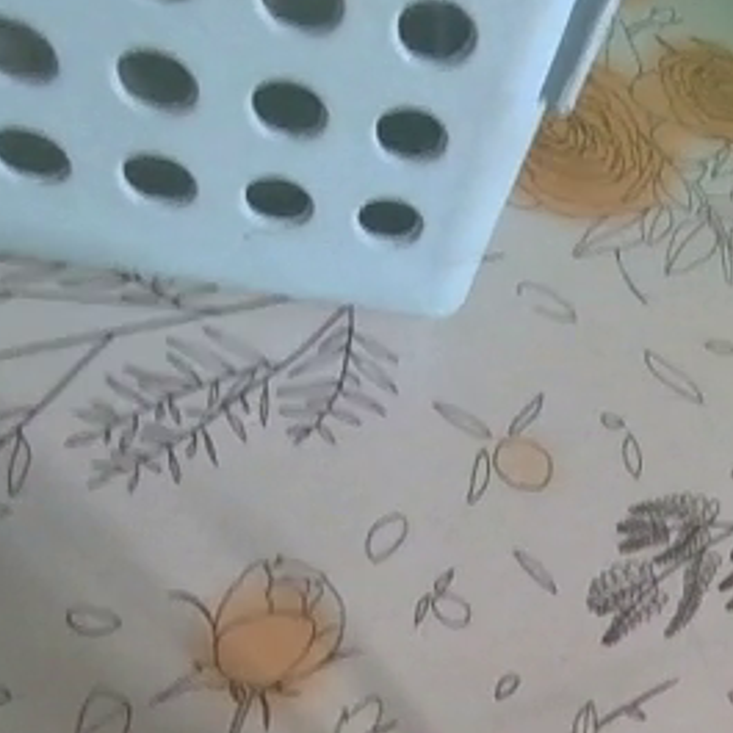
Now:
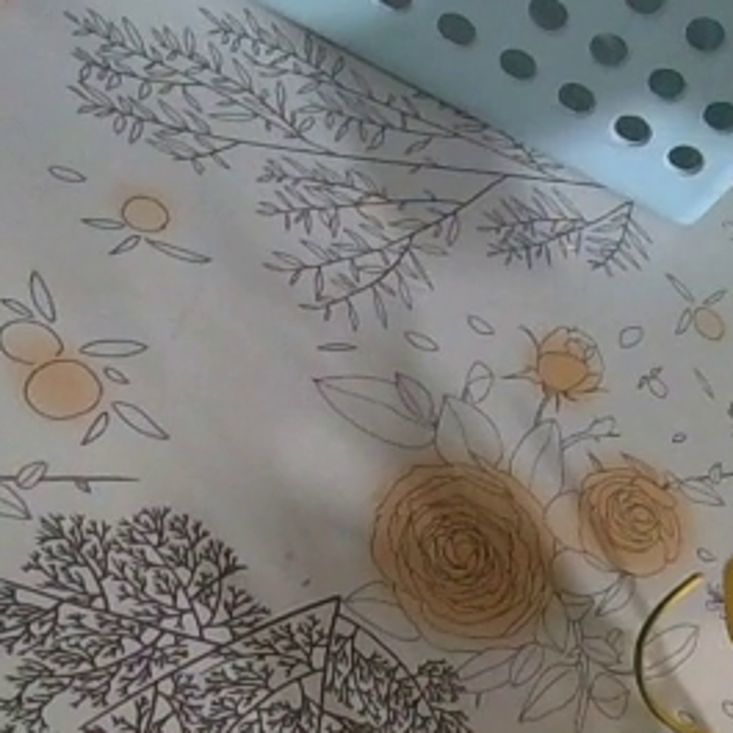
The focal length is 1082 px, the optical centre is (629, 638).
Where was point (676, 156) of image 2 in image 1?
[374, 220]
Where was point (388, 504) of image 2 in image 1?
out of view
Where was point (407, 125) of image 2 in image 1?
out of view
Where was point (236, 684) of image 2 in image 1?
out of view
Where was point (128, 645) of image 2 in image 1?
out of view
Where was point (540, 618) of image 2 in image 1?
out of view
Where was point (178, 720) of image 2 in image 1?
out of view
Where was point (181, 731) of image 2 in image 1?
out of view
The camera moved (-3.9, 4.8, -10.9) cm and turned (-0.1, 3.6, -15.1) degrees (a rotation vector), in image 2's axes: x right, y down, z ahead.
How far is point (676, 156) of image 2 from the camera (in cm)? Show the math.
Match in image 1: (374, 220)
Lens distortion: small
Without the rotation = (374, 220) rotated by (0.1, -3.6, 15.1) degrees = (422, 150)
Disparity in x = 422 − 676 = -254 px
Pixels from centre = 422 − 629 = -207 px
Depth = (focal length × move right − pixels from centre × move ahead) ÷ disparity = (1082 × (-3.9) − (-207) × (-10.9)) ÷ (-254) = (-4219.8 − 2256.3) ÷ (-254) = -6476.1 ÷ (-254) = 25.5 cm
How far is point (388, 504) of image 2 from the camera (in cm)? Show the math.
Match in image 1: out of view, so can't triangulate
Depth by eye ≈ 21.3 cm
